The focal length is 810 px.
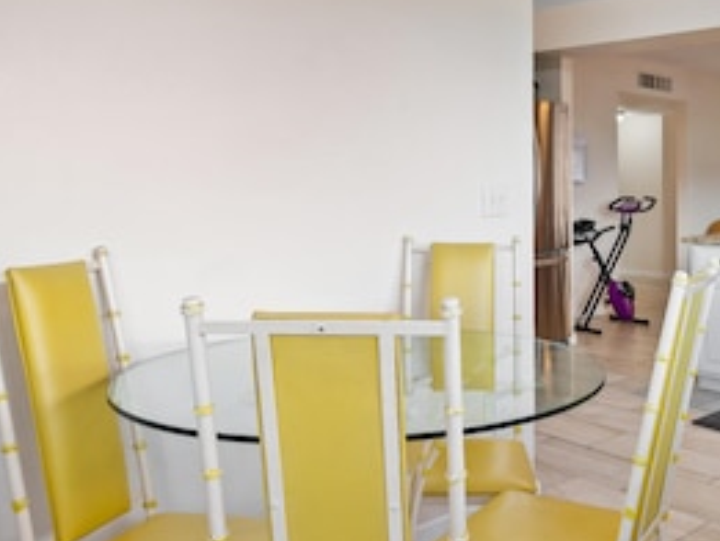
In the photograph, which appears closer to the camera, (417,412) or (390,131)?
(417,412)

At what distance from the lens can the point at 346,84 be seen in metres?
2.61

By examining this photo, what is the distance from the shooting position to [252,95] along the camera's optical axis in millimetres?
2428

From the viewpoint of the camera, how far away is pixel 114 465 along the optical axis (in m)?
2.08

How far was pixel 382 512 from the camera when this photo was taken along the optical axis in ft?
4.34

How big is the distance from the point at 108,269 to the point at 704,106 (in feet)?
25.6

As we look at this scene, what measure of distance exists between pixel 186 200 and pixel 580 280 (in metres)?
5.67

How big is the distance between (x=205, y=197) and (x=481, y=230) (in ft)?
3.54

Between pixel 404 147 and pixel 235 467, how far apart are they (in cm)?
114

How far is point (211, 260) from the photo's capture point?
2398mm

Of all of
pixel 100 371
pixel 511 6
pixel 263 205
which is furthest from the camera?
pixel 511 6

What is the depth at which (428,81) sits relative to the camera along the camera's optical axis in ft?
9.26

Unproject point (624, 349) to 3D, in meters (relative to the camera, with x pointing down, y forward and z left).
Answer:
(0.62, 6.11, -2.07)

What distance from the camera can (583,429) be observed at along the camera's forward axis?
4.10 meters

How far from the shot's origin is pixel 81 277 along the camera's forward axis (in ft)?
6.82

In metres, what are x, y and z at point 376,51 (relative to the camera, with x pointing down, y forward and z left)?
(-0.72, 2.68, -0.07)

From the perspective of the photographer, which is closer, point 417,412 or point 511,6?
point 417,412

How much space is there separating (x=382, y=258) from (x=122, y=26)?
105 centimetres

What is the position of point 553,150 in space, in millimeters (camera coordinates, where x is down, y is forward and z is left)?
(-836, 5473, -1352)

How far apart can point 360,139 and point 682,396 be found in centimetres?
137

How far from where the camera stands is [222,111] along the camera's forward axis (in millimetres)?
2379

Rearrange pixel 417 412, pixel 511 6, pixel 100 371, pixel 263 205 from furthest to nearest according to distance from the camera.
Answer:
pixel 511 6 → pixel 263 205 → pixel 100 371 → pixel 417 412
